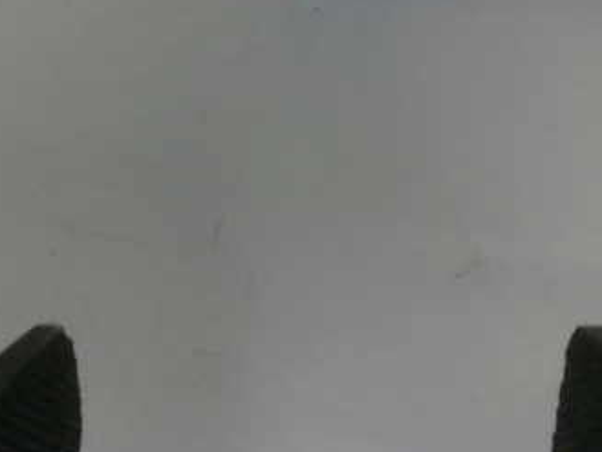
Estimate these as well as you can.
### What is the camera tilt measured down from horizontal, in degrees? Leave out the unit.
46

